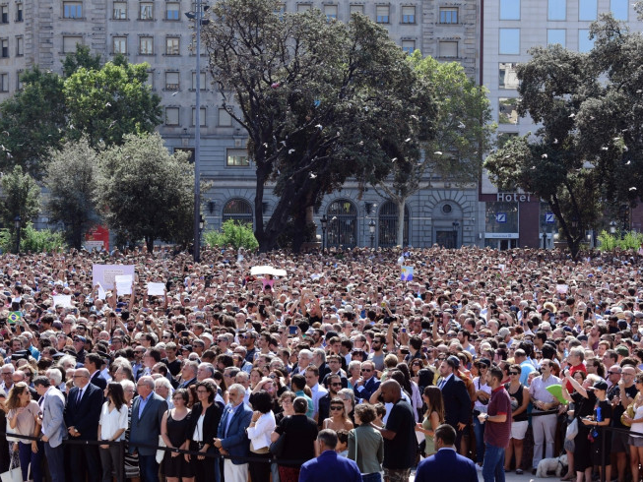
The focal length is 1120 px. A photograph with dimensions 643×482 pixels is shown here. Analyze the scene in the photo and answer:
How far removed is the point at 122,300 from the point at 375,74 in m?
30.8

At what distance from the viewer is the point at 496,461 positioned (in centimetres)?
1227

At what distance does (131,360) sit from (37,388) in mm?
2499

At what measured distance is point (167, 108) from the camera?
254 ft

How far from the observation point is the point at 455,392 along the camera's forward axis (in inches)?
495

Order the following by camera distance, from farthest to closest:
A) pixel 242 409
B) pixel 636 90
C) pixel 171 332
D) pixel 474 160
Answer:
1. pixel 474 160
2. pixel 636 90
3. pixel 171 332
4. pixel 242 409

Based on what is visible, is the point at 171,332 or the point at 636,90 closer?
the point at 171,332

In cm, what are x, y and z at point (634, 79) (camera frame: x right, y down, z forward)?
(1388, -718, 4982)

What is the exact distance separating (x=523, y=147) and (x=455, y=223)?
22001 millimetres

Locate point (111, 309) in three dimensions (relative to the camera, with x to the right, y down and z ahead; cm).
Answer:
(-397, 130, 2131)

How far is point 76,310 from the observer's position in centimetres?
2100

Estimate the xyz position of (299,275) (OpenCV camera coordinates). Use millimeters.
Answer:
(-591, 954, 30706)

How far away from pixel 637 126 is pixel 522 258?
29.1ft

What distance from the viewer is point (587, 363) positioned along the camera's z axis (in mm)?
13480

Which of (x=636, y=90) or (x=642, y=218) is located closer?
(x=636, y=90)

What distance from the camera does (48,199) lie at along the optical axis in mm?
59432

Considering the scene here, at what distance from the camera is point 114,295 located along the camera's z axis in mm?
23627

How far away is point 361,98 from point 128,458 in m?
41.7

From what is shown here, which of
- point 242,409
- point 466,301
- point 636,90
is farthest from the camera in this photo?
point 636,90

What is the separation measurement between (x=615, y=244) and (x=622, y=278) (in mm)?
31641

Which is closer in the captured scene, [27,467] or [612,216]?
[27,467]

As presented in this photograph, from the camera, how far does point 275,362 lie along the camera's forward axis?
1285 centimetres

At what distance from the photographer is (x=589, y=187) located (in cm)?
5838
